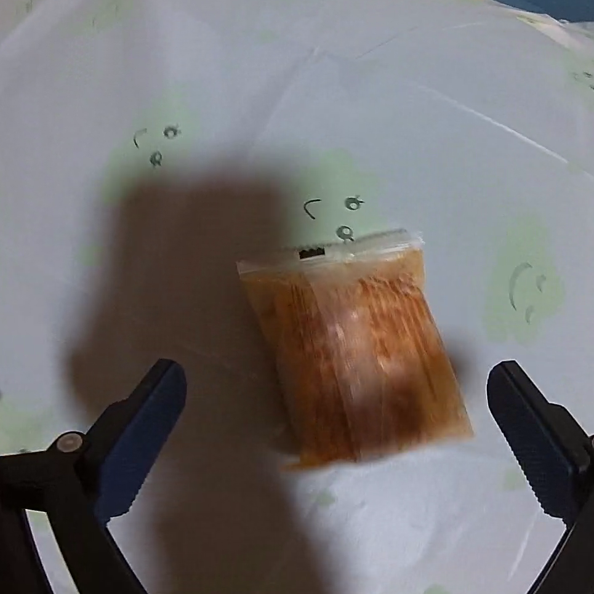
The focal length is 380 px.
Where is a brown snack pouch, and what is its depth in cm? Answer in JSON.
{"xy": [358, 352], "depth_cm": 12.5}
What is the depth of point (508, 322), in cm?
15.7
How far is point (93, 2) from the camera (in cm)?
19.1
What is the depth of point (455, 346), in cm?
15.1
